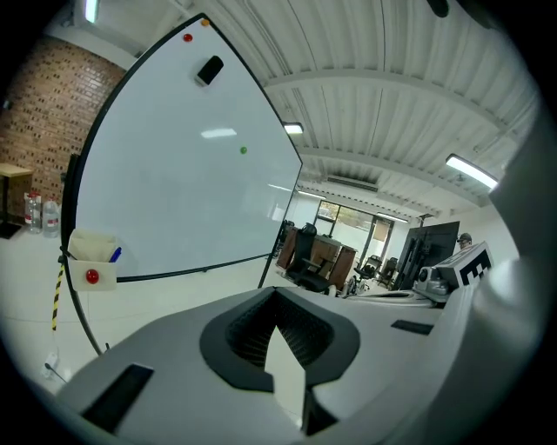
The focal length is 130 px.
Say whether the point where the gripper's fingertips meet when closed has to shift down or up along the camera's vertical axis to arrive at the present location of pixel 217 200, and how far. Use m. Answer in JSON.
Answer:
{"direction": "up", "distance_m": 0.137}

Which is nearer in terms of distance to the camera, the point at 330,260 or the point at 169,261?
the point at 169,261

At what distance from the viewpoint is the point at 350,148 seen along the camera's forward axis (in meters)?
2.342

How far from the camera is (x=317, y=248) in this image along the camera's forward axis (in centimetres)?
236.0

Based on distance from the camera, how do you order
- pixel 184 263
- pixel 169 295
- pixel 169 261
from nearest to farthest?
pixel 169 261 → pixel 184 263 → pixel 169 295

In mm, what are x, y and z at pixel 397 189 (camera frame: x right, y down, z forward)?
(3464, -880, 3003)

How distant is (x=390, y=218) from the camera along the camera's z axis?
4049 mm

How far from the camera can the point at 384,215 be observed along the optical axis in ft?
13.423

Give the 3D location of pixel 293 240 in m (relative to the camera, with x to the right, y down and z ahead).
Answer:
(0.323, 0.417, 2.664)

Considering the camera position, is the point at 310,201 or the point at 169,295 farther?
the point at 310,201

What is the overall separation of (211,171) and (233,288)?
2022mm

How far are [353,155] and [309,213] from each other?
8.810 feet

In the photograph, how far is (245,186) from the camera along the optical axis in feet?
2.140

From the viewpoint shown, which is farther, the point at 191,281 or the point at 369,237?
the point at 369,237

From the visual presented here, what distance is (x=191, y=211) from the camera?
1.427 feet

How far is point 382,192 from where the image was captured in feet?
11.692

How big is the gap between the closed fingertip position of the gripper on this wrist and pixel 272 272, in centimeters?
300.7

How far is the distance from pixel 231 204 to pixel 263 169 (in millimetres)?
289

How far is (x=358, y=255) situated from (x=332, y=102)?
476.1 cm

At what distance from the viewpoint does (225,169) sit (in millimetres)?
512

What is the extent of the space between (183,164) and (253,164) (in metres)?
0.363

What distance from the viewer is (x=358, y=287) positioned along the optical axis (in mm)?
2687

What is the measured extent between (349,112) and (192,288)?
344.3 centimetres

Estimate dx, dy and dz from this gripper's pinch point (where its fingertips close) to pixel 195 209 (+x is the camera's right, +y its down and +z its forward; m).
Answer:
(-0.320, -0.092, 0.340)

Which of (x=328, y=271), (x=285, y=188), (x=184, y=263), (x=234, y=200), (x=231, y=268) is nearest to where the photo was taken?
(x=184, y=263)

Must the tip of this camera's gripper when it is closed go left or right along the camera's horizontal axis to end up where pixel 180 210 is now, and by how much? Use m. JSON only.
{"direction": "left", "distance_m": 0.347}

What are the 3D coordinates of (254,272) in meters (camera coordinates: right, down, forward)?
(-0.508, 1.142, 2.722)
